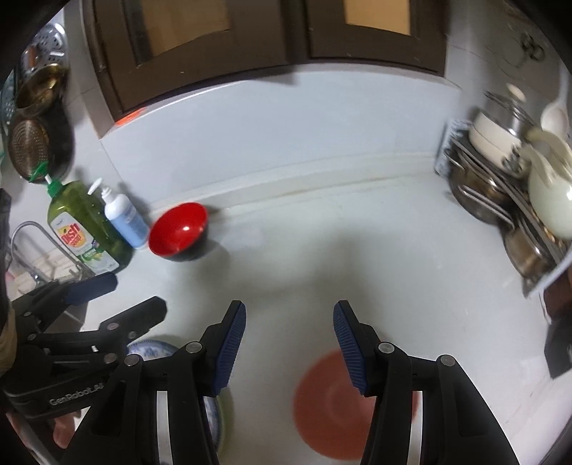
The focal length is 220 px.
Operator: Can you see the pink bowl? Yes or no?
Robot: Yes.
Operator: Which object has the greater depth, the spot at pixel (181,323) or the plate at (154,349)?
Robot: The spot at pixel (181,323).
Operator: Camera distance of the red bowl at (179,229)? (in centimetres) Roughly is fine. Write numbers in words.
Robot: Thirty-eight centimetres.
